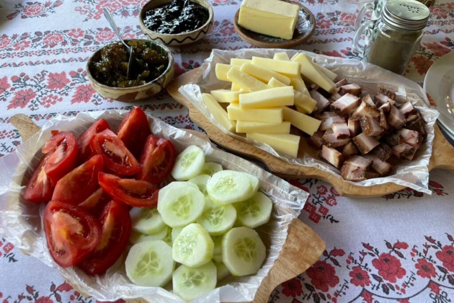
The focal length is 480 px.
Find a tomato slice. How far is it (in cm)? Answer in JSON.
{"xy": [109, 239], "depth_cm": 48.4}
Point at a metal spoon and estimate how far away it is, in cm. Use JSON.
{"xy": [119, 37], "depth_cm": 64.3}
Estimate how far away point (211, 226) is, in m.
0.49
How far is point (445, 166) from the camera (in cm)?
56.0
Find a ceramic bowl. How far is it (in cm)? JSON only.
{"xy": [139, 89], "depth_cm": 61.1}
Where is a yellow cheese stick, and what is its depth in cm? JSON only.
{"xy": [267, 98], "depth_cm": 57.8}
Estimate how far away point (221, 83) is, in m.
0.66
